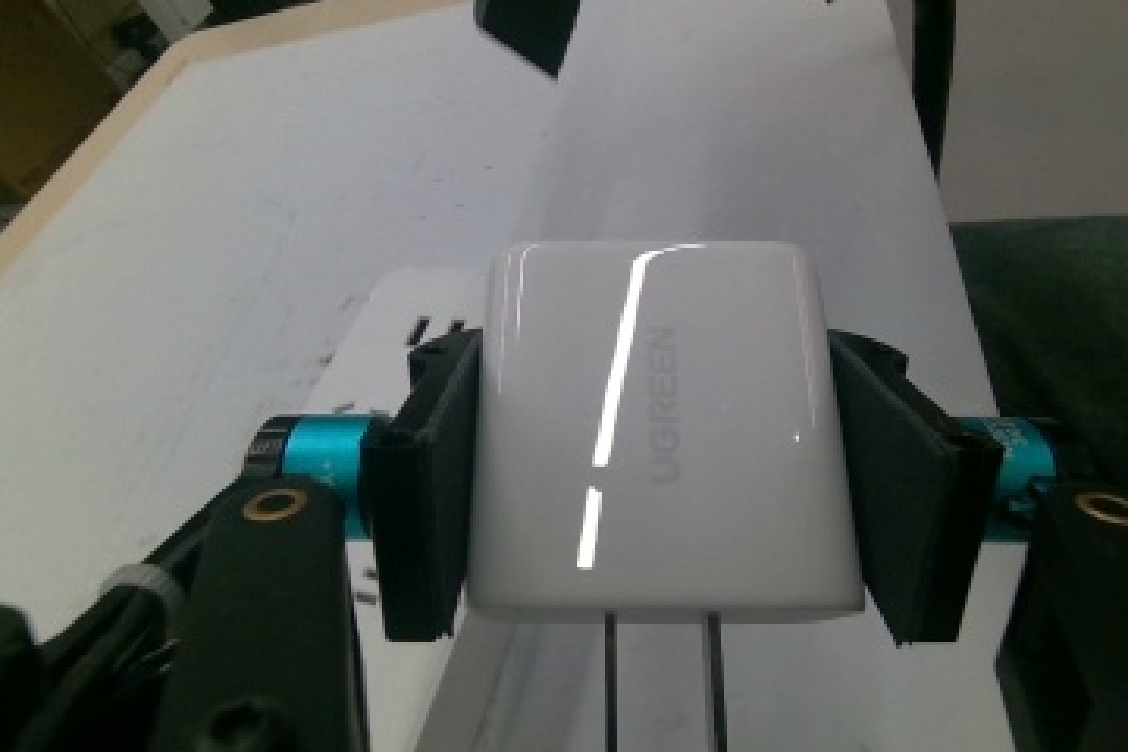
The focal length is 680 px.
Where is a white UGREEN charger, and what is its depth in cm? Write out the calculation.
Pixel: (665, 506)
Edge pixels: (480, 432), (838, 432)
Size in pixels = 838 - 480 = 358 px
True size: about 4.2 cm
Depth = focal length * true size / size in pixels = 680 * 4.2 / 358 = 8.0 cm
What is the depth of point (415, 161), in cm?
36.1
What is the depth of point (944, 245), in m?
0.240
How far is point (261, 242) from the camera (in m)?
0.353
